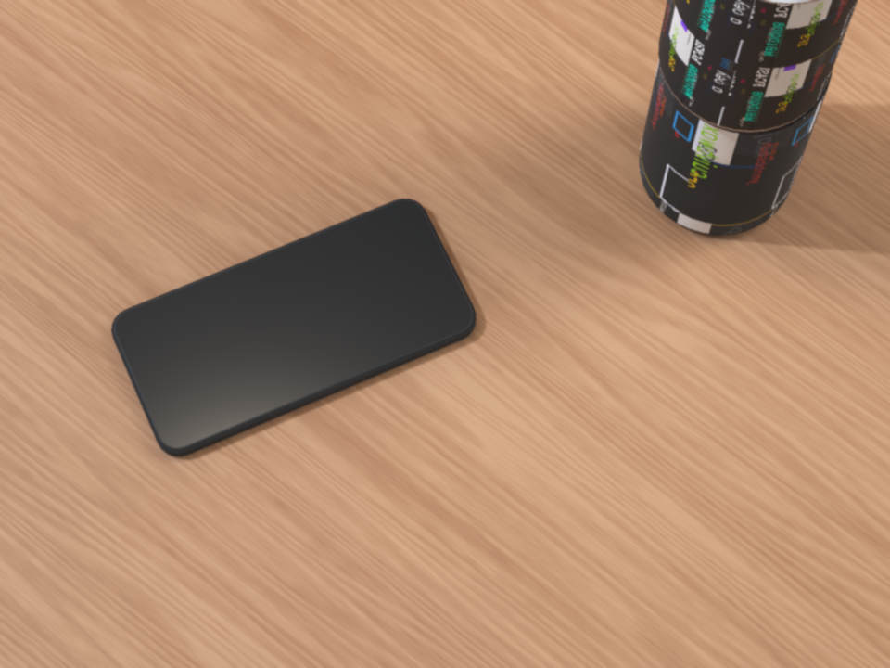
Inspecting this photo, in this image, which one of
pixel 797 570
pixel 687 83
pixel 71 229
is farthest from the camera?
pixel 71 229

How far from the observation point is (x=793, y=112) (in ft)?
2.79

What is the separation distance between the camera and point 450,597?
898mm

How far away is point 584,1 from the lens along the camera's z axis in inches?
39.92

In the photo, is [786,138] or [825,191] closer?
[786,138]

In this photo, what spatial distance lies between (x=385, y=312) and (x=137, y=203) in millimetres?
133

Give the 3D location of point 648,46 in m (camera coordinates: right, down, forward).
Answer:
(0.100, -0.141, 1.005)

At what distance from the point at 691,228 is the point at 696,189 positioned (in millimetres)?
39

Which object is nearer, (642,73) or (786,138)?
(786,138)

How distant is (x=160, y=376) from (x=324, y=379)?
7.4cm

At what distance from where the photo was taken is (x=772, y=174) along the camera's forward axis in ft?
2.99

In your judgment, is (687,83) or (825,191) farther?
(825,191)

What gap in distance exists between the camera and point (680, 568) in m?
0.90

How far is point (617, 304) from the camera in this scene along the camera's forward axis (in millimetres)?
952

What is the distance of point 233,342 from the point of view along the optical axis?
3.064 ft

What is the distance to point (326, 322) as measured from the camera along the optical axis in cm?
93.8

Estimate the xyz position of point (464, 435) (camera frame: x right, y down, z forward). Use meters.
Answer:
(0.009, 0.046, 0.926)

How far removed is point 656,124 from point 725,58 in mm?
106

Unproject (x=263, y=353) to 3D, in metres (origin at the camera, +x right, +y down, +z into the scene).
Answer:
(-0.083, 0.009, 0.932)

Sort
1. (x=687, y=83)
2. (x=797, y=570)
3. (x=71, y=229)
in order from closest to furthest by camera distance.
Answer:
(x=687, y=83) < (x=797, y=570) < (x=71, y=229)

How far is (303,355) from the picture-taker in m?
0.93

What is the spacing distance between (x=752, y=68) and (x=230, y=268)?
27.2 centimetres

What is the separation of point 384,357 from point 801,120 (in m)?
0.22
